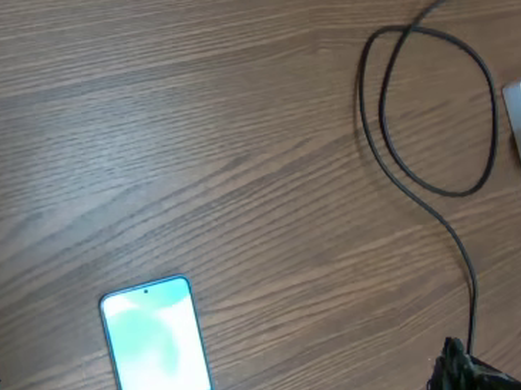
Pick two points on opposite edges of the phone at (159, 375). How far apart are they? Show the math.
Real size ≈ 7.3 cm
Edge pixels: (119, 385), (206, 365)
Size in the image = √((206 − 119)² + (385 − 365)²) = 89 px
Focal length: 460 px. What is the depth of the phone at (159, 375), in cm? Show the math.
Depth = focal length × real size / size in the image = 460 × 7.3 / 89 = 37.7 cm
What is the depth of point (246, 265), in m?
0.42
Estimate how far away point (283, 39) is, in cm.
44.7
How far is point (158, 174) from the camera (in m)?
0.40
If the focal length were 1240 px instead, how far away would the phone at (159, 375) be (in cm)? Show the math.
Depth = focal length × real size / size in the image = 1240 × 7.3 / 89 = 101.7 cm
